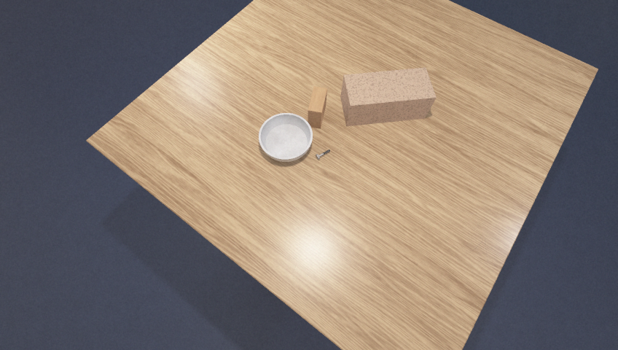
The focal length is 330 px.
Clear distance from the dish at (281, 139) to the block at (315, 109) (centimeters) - 0.8 cm
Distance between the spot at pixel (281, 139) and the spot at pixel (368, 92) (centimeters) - 24.5 cm
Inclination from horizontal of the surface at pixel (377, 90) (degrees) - 0°
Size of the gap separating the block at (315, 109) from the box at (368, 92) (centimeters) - 4.4 cm
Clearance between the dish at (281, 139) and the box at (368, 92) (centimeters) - 9.8 cm
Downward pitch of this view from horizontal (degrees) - 65°
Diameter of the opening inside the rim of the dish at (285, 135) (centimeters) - 12.4 cm
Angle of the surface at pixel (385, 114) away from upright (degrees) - 0°
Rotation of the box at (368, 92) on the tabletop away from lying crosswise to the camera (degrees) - 7°
